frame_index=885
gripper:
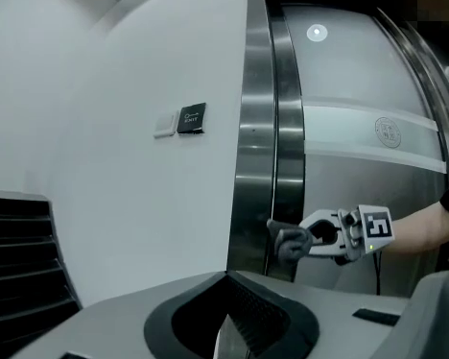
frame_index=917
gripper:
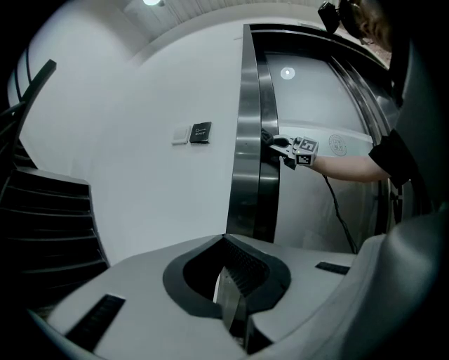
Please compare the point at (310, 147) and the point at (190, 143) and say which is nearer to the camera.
point at (310, 147)
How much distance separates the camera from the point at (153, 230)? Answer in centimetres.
39.6
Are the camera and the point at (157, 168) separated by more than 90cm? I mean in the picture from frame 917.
No.
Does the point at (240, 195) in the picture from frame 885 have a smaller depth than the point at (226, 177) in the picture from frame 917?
Yes.
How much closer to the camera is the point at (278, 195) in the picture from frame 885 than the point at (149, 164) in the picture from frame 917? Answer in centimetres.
18.3
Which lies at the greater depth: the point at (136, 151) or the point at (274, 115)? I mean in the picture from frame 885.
point at (136, 151)
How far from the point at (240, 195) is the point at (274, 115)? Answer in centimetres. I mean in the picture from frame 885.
18.8
